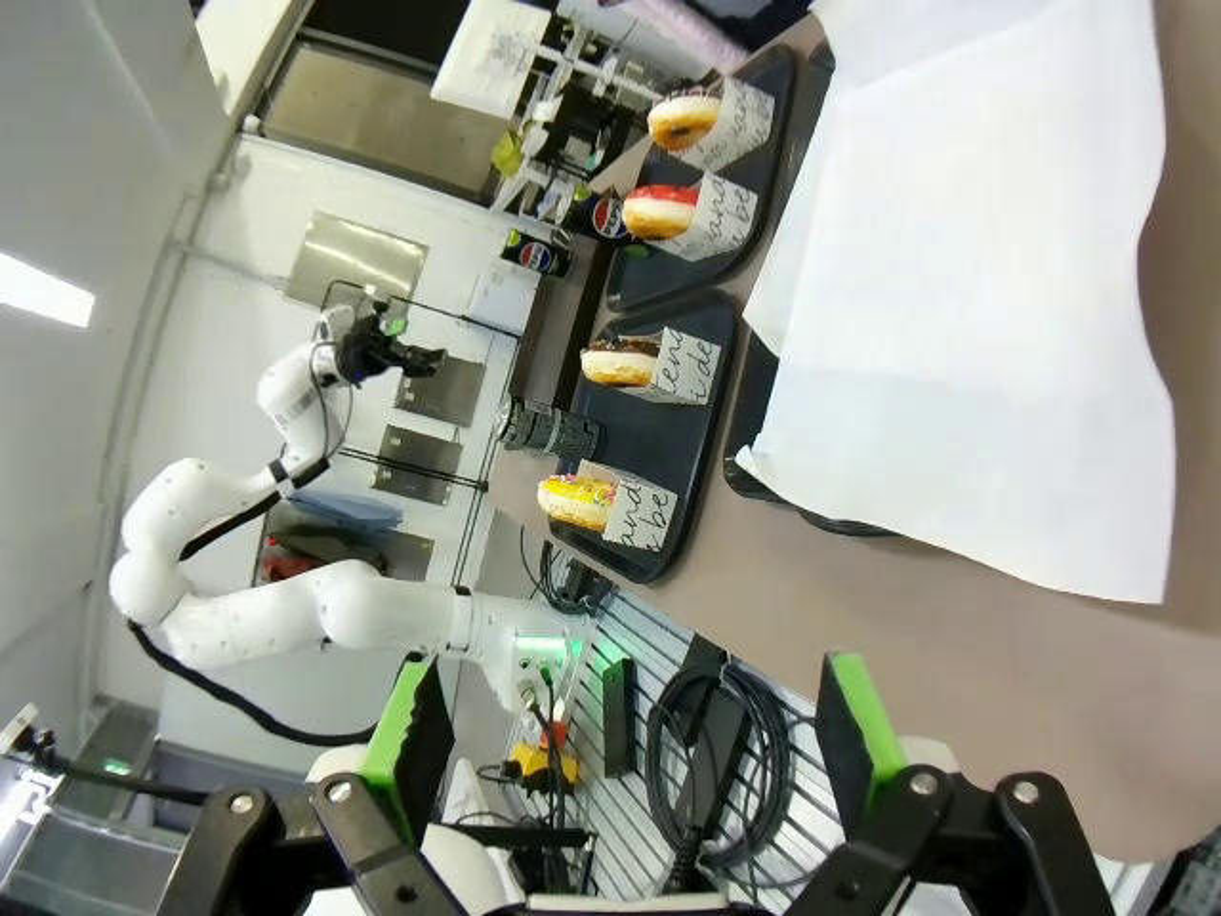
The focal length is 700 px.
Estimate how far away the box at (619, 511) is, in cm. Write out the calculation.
Physical size ≈ 5.8 cm
Opposite edges: (610, 541), (631, 476)
Size in pixels = √((631 − 610)² + (541 − 476)²) = 68 px
Depth = focal length × physical size / size in pixels = 700 × 5.8 / 68 = 59.7 cm
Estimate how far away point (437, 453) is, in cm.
396.9
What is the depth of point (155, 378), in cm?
354.4
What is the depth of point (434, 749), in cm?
12.5
